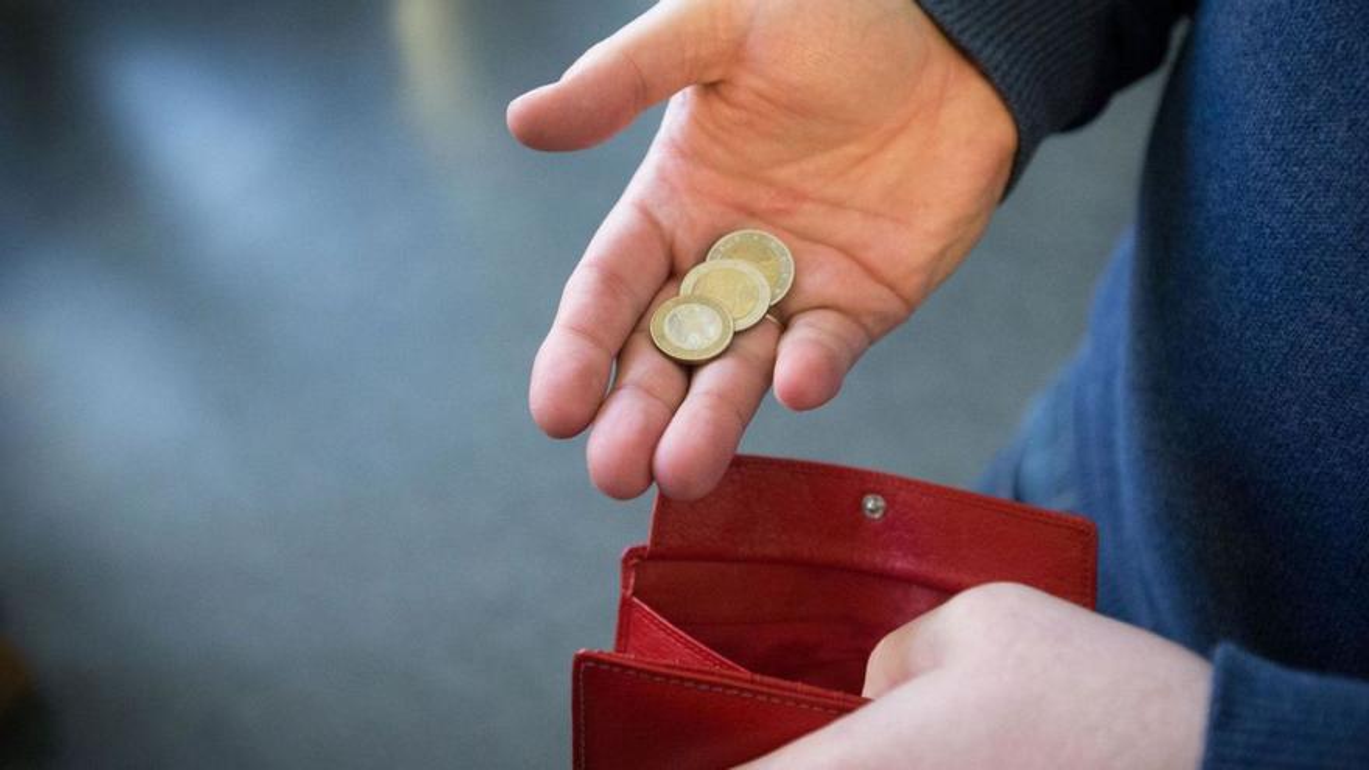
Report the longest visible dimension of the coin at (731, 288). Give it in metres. 0.025
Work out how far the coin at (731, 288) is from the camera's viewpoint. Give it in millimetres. 464
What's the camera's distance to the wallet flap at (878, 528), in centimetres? 43.8
